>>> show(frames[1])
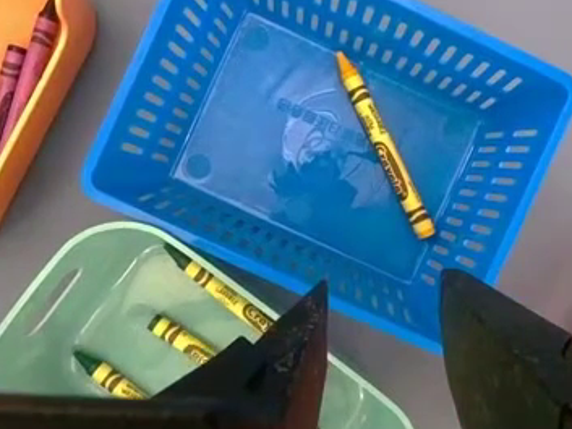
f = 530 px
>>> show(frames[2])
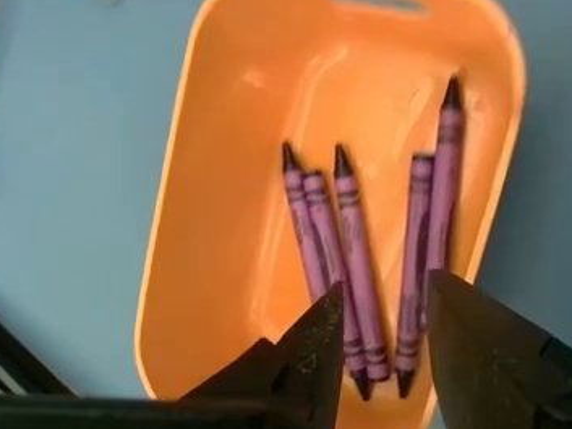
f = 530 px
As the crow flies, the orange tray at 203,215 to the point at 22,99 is 0.180 metres.
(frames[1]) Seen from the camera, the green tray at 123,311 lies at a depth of 0.248 metres.
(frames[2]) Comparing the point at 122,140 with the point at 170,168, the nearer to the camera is the point at 170,168.
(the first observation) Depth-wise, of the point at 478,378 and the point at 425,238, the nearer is the point at 478,378.
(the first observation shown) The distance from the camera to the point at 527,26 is 0.237 metres.
